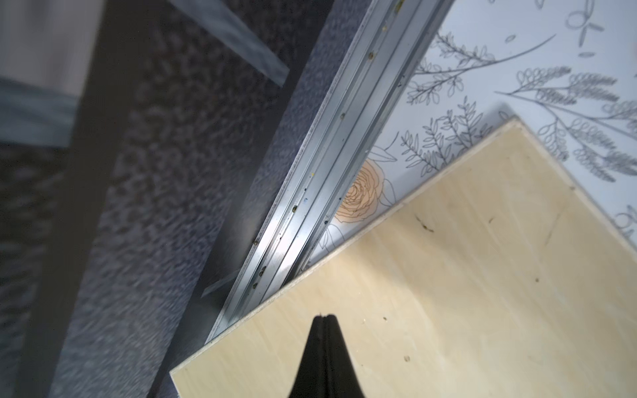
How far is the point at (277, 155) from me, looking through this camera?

Approx. 0.17 meters

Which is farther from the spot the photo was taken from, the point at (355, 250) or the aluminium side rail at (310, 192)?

The aluminium side rail at (310, 192)

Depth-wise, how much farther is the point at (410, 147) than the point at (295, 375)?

Approx. 0.06 meters

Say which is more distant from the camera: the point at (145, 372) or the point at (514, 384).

The point at (145, 372)

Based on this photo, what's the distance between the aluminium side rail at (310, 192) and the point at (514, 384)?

Approx. 0.16 meters

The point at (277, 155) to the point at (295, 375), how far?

Approx. 0.13 meters

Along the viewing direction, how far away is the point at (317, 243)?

Approx. 0.15 meters

